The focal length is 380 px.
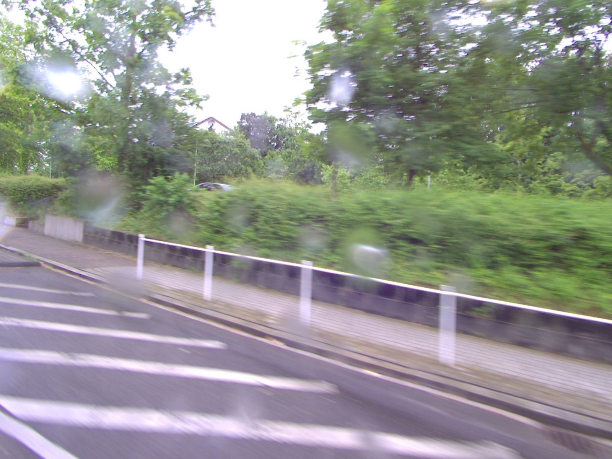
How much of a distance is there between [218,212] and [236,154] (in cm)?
4143

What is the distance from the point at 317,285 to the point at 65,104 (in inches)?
540

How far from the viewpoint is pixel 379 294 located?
275 inches

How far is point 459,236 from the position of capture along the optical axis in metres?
6.79

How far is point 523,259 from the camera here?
21.4 feet

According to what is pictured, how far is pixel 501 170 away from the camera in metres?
10.5

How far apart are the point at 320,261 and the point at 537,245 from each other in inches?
161

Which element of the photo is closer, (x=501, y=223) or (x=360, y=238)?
(x=501, y=223)

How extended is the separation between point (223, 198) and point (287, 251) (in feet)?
8.76

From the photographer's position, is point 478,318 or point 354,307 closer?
point 478,318

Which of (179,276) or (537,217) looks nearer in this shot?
(537,217)

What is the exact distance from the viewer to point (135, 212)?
12.9 meters

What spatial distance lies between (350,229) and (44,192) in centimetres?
1661

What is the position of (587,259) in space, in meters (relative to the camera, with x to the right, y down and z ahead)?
(4.78, 0.48, 6.12)

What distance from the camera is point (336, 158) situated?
10.3 m

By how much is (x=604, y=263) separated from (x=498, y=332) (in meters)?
2.40

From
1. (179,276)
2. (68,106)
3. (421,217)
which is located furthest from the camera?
(68,106)

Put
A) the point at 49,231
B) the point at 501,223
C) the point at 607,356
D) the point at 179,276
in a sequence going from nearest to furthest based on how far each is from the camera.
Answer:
the point at 607,356 → the point at 501,223 → the point at 179,276 → the point at 49,231

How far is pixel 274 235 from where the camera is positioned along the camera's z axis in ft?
28.9

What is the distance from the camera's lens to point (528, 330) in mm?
5773

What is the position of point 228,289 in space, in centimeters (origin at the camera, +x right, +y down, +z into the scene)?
(-158, 119, 784)

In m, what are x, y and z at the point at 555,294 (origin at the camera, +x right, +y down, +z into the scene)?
(4.15, 1.04, 6.01)

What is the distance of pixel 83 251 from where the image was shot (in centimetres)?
1124
